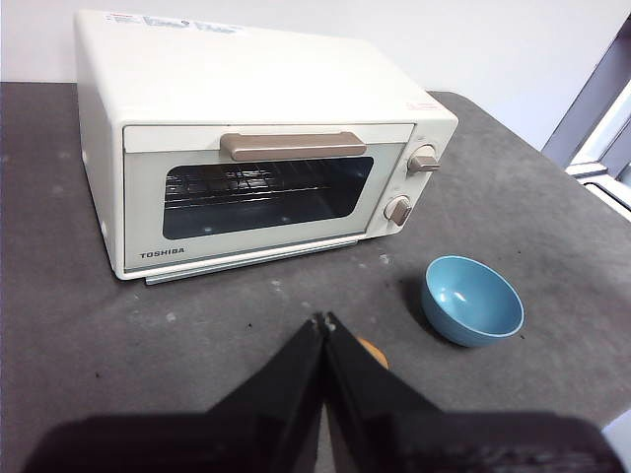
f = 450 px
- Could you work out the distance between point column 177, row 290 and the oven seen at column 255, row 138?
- 20.0 cm
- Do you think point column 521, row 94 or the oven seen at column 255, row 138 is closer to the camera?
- The oven seen at column 255, row 138
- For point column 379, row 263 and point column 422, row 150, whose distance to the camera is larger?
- Point column 379, row 263
